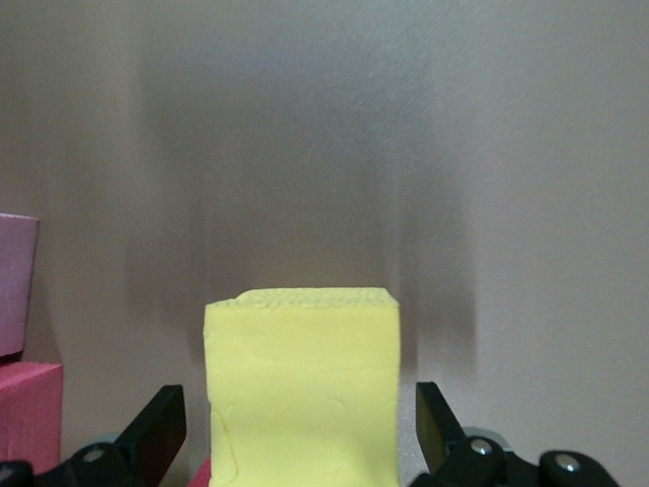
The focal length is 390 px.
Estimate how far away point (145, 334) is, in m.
0.182
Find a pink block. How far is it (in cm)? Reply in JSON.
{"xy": [16, 228], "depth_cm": 17.5}
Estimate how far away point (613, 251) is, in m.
0.167
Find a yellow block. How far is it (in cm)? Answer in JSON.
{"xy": [302, 360], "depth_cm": 11.4}
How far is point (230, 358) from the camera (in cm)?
11.5
